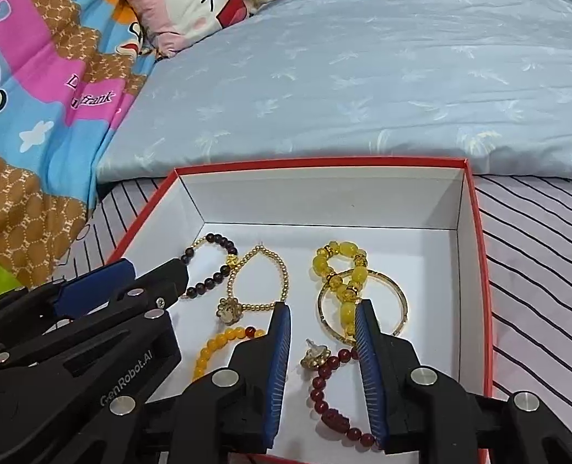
the point at <119, 334> observed depth = 9.1cm.
range to the point at <33, 235> = 38.0cm.
camera range to the point at <430, 45> = 41.7cm.
the point at <327, 75> distance to camera = 40.3cm.
nearer the camera, the point at <411, 307> or the point at <206, 87> = The point at <411, 307>.
depth of the point at <282, 45> = 54.3cm.
dist the point at <411, 307> to the point at <282, 45> = 51.9cm.
